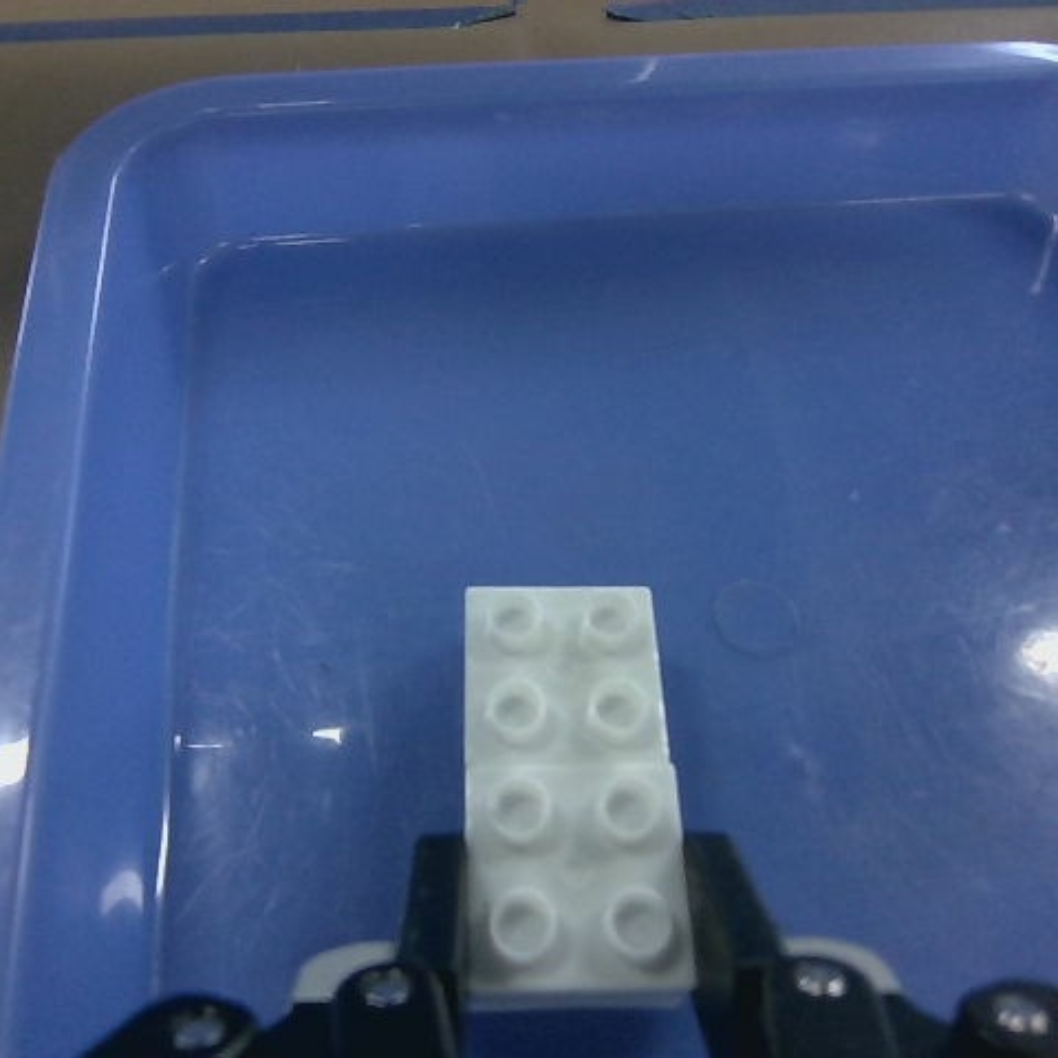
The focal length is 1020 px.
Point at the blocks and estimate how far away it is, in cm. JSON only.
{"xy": [569, 772], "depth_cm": 15.5}
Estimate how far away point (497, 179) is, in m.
0.247
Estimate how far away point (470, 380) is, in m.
0.227
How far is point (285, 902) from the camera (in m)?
0.164
